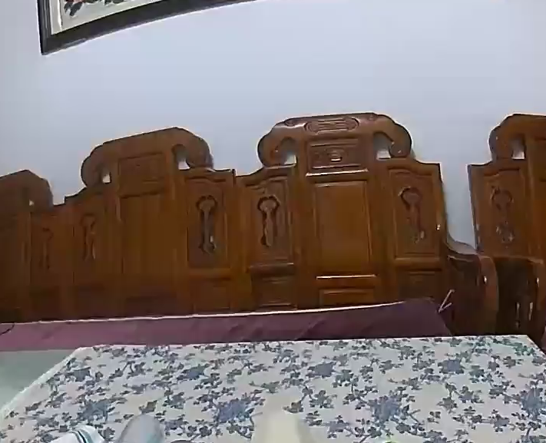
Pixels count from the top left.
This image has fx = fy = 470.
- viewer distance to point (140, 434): 52 centimeters
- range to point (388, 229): 157 centimeters
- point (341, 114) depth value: 164 centimeters
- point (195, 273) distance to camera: 167 centimeters
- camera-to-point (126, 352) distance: 96 centimeters
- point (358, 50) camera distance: 163 centimeters
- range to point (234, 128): 172 centimeters
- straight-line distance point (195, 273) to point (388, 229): 69 centimeters
